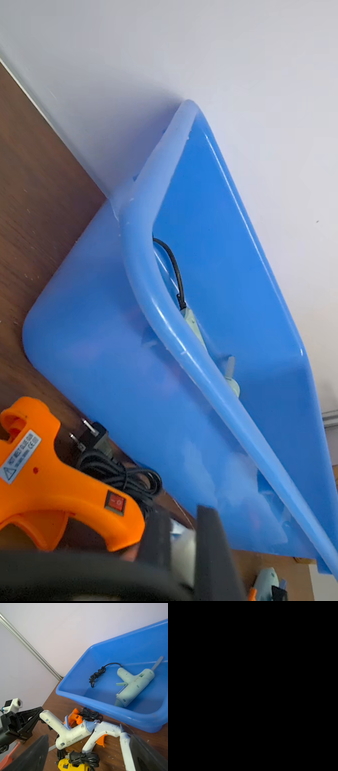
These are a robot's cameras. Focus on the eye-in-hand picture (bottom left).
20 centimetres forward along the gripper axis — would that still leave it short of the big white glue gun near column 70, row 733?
nope
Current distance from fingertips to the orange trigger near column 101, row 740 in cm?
21.3
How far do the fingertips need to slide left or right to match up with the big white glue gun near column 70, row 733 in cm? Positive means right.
-5.5
